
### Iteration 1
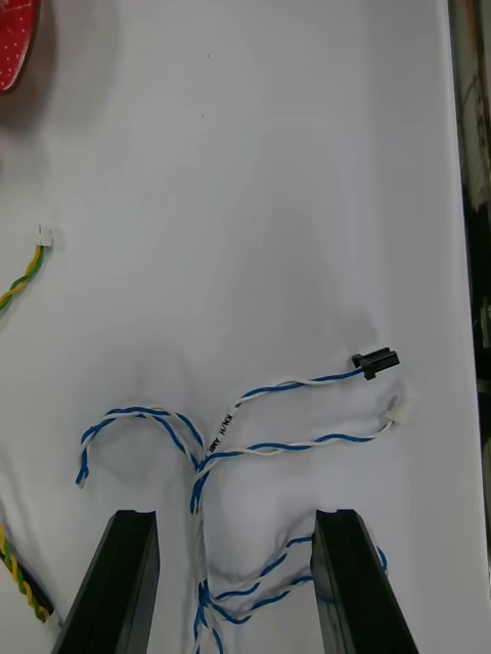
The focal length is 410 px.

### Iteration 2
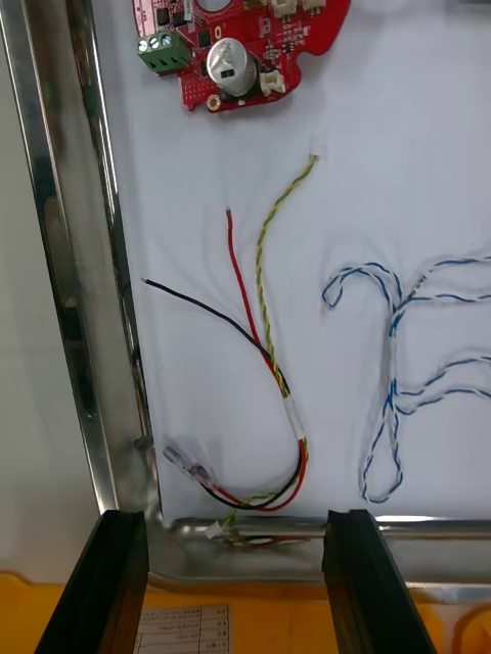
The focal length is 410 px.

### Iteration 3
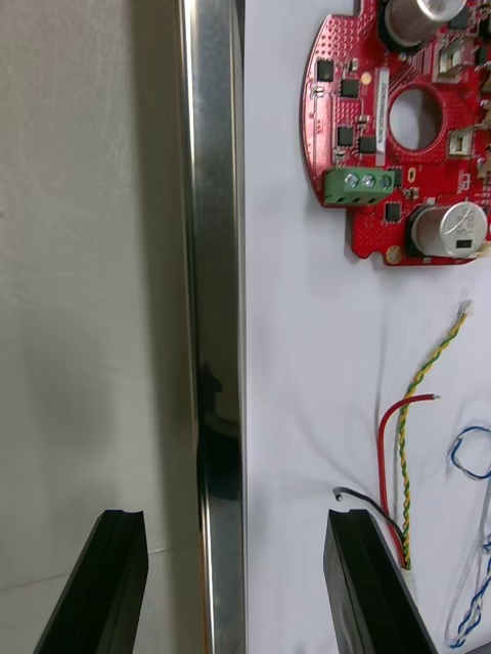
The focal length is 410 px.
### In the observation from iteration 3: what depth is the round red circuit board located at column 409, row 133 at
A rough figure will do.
Somewhere near 0.14m.

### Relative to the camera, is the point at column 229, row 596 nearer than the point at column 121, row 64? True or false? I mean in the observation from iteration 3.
false

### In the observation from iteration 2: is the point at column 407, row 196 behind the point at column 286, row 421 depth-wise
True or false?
false

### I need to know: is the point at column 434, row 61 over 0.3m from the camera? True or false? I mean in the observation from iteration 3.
false

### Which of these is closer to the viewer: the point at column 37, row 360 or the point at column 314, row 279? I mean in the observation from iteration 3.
The nearer one is the point at column 37, row 360.

